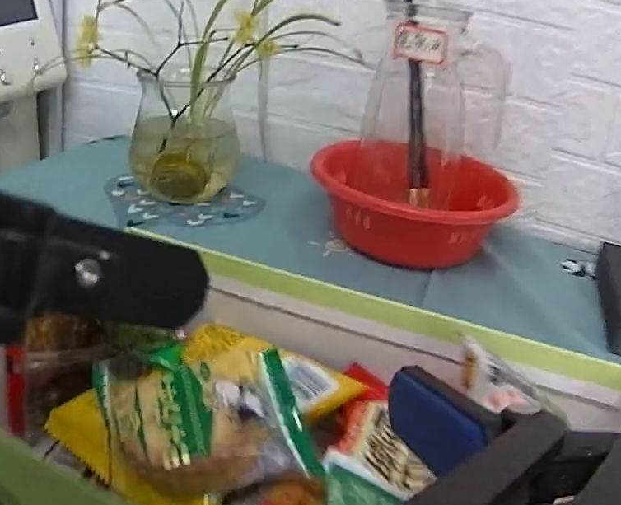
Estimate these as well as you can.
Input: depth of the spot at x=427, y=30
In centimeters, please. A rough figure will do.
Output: 47 centimetres
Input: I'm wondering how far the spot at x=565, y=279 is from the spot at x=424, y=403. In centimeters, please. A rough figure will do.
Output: 46 centimetres
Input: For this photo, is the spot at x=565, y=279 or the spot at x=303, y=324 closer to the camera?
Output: The spot at x=303, y=324
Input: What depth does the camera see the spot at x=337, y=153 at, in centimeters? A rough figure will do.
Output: 57 centimetres
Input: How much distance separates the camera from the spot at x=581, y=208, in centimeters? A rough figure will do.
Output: 58 centimetres
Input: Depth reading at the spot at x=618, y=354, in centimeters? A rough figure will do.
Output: 43 centimetres
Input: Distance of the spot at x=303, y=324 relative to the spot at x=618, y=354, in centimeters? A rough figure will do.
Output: 27 centimetres
